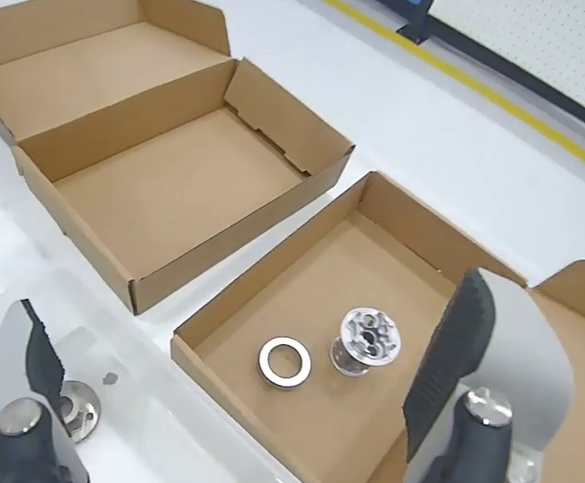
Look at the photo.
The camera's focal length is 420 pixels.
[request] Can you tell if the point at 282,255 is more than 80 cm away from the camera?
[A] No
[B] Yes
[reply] A
